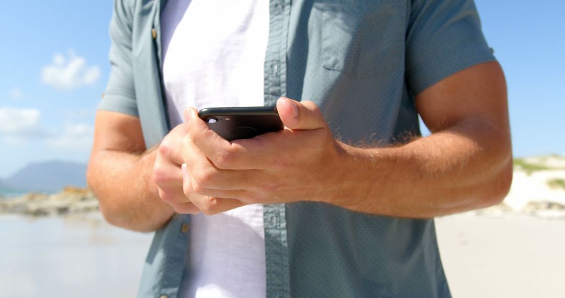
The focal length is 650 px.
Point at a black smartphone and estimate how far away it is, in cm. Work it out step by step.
Pixel: (241, 121)
Endpoints: (200, 118), (282, 123)
Size in pixels = √((282 - 200)² + (123 - 118)²) = 82 px
Actual size ≈ 7.0 cm
Depth = focal length · actual size / size in pixels = 650 · 7.0 / 82 = 55.5 cm
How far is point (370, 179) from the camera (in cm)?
63.6
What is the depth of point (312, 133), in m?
0.558
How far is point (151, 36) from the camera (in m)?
0.808
